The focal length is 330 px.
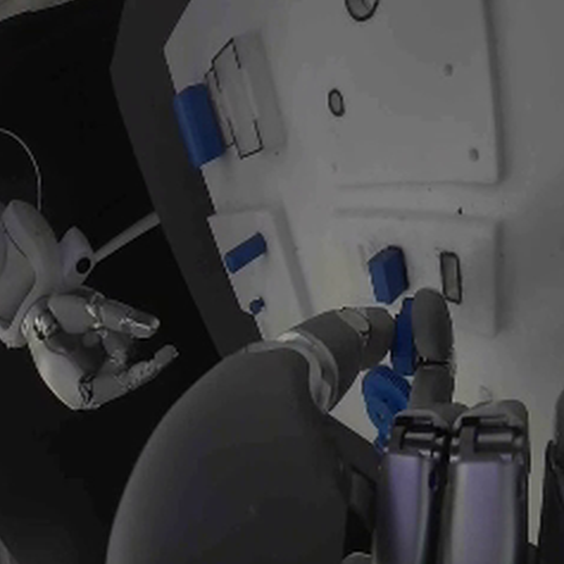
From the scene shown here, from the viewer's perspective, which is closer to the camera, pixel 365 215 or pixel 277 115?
pixel 365 215

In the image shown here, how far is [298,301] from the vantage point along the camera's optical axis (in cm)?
31.2

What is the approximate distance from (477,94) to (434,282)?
0.285 feet

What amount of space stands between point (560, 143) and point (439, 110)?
53mm

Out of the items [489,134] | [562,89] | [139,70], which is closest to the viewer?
[562,89]

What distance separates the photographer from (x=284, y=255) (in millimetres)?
299

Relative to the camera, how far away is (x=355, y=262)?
8.82 inches

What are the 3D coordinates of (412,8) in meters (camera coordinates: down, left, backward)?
(-0.099, -0.049, -0.121)

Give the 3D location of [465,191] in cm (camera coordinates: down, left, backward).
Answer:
(-3.9, -8.6, -14.2)

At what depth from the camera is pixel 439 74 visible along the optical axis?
12.3 cm

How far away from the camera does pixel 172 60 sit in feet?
1.163

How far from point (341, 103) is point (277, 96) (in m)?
0.075

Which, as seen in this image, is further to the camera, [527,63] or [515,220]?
[515,220]

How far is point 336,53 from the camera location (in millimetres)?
166

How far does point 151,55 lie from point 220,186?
8.96 inches

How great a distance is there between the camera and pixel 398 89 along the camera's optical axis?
14.4cm

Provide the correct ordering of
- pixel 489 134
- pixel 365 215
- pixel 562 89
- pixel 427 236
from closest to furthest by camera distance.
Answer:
pixel 562 89 < pixel 489 134 < pixel 427 236 < pixel 365 215

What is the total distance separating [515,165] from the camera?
11.6cm

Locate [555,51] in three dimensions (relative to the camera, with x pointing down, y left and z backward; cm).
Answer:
(-7.8, -9.4, -8.5)

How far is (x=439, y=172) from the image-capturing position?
0.468 feet

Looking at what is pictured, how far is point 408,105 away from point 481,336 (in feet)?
0.363

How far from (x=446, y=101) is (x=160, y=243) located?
180.6cm
